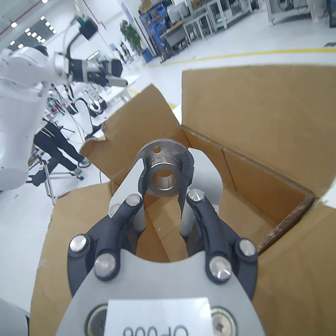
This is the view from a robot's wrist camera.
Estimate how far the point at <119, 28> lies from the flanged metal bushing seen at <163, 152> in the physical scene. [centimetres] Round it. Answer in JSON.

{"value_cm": 774}

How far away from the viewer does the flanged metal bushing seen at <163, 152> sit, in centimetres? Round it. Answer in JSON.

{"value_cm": 13}

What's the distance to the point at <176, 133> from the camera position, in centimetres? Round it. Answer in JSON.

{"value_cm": 38}

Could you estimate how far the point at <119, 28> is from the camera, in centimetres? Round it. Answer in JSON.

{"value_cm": 542}

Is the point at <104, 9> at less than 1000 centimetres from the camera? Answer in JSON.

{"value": true}

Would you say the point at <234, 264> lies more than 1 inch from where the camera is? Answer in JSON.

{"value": true}

